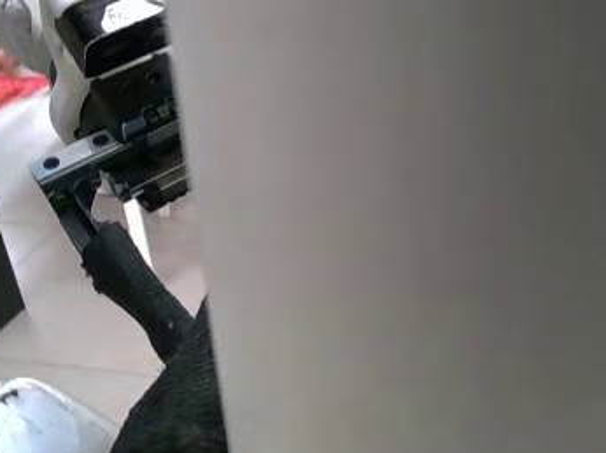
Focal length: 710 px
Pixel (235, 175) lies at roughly 5.3 centimeters from the camera.
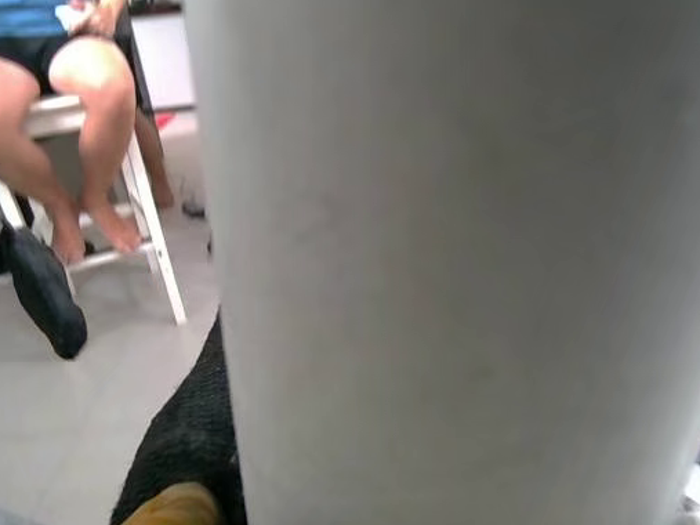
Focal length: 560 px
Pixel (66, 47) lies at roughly 109.3 centimeters from the camera.
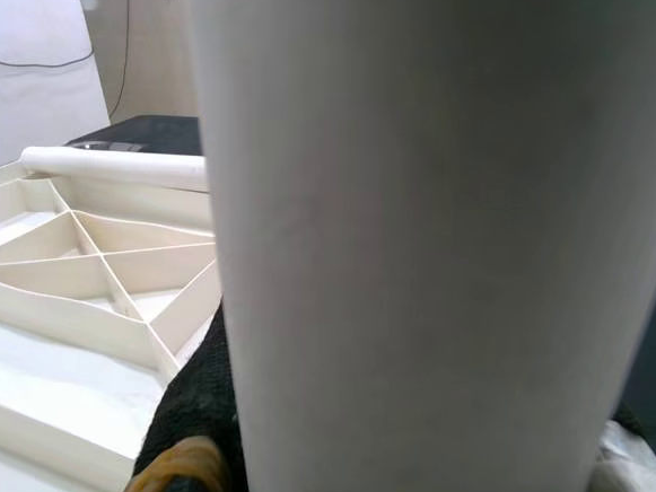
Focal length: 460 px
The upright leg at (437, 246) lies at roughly 4.5 centimeters from the camera.
